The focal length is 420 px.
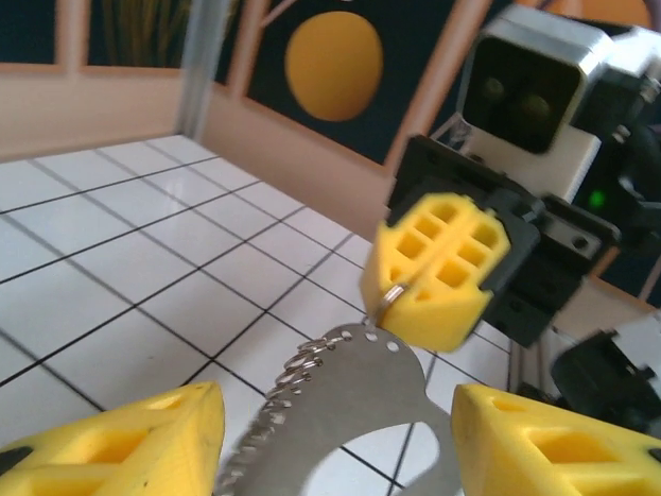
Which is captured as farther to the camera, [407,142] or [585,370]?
[585,370]

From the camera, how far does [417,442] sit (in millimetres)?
412

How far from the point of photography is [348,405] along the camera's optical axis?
0.150 m

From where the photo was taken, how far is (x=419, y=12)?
649 mm

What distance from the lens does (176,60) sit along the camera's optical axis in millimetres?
778

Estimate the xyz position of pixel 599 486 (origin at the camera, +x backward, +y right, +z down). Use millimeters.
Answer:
(-59, 38, 34)

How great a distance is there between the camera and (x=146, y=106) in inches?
30.45

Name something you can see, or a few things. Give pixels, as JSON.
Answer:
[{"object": "keys", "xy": [300, 365]}]

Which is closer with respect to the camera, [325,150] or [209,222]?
[209,222]

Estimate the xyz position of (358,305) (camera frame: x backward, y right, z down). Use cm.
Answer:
(-56.6, 3.7, 7.7)

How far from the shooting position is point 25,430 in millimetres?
297

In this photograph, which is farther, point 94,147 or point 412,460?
point 94,147

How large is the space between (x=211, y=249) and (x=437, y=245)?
17.27 inches

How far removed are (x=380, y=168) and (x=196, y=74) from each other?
40.4cm

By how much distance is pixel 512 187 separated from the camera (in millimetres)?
186

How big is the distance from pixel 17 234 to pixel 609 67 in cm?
53.4

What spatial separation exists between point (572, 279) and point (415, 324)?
3.37 inches

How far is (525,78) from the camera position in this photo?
0.498ft
